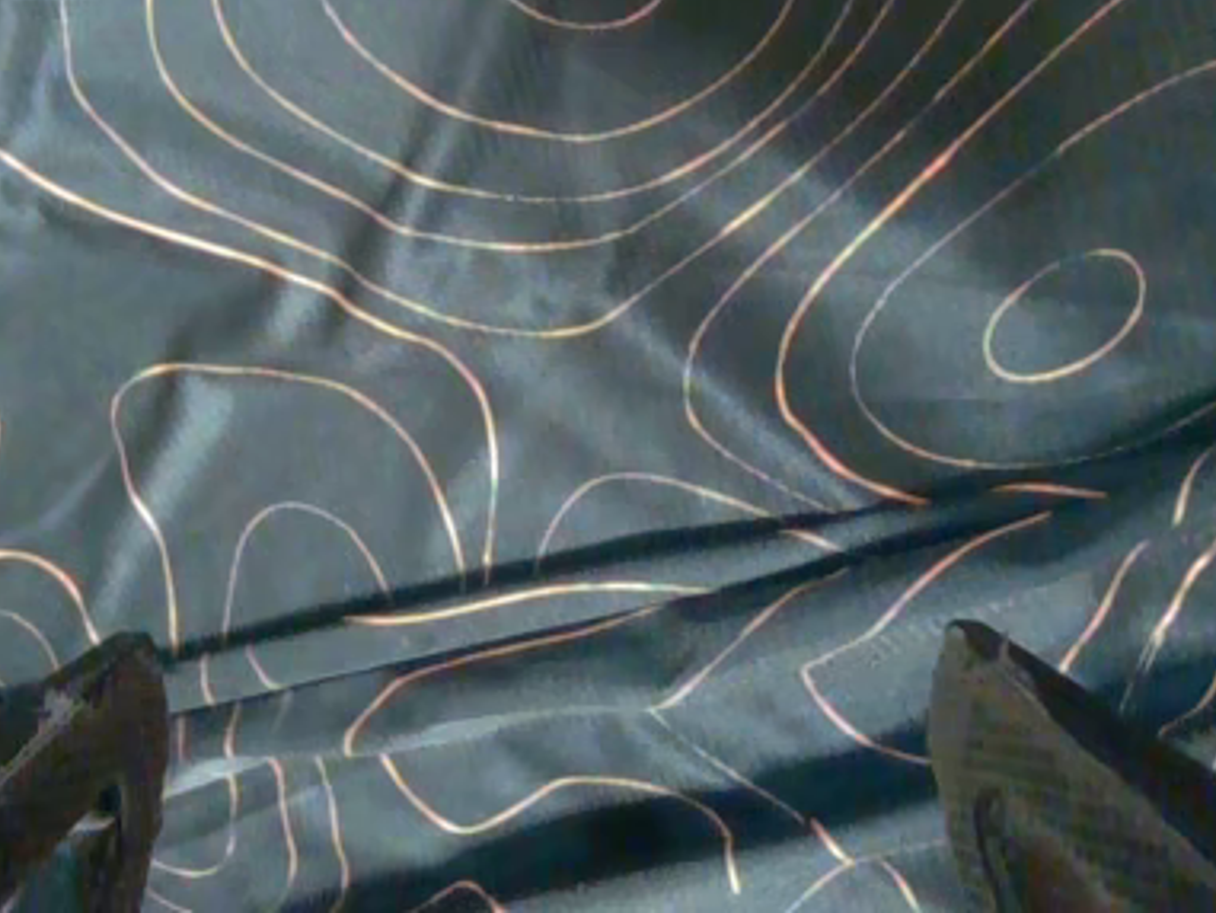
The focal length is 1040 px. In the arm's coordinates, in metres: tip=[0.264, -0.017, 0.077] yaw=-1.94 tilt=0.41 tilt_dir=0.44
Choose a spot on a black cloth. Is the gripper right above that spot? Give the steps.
Black cloth: at (525, 244)
Where the gripper would land: (699, 462)
Gap right in the picture: about -0.032 m
Gap up in the picture: about 0.037 m
Picture right, in the arm's axes = (cos(yaw), sin(yaw)) = (cos(-1.94), sin(-1.94)) = (-0.361, -0.933)
Picture up, in the arm's axes = (-sin(yaw), cos(yaw)) = (0.933, -0.361)
Move = gap right * picture right + gap up * picture up = -0.032 * (-0.361, -0.933) + 0.037 * (0.933, -0.361) = (0.046, 0.016) m
Goal = tip + move = (0.264, -0.017) + (0.046, 0.016) = (0.310, -0.001) m
Distance to move = sqrt(0.046^2 + 0.016^2) = 0.049 m
Lined up (within 0.02 m)? 0.049 >= 0.02, so no
